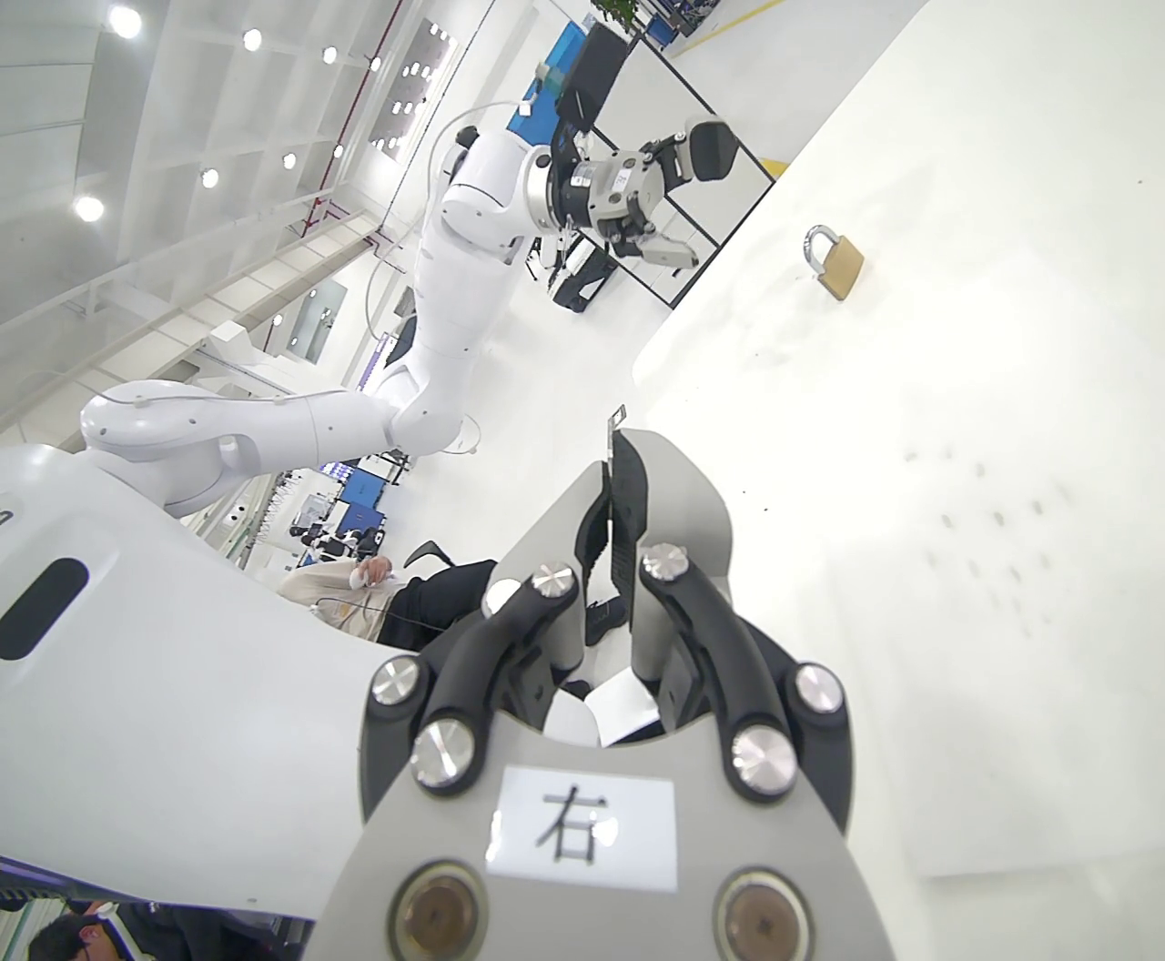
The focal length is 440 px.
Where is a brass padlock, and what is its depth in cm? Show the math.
Pixel: (839, 271)
Edges: (816, 274), (849, 241)
Span in pixels = √((849 − 816)² + (274 − 241)²) = 47 px
Actual span ≈ 4.2 cm
Depth = focal length × actual span ÷ span in pixels = 440 × 4.2 ÷ 47 = 39.3 cm
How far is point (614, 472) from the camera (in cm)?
11.7
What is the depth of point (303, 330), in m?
5.294
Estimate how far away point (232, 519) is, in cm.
443.5
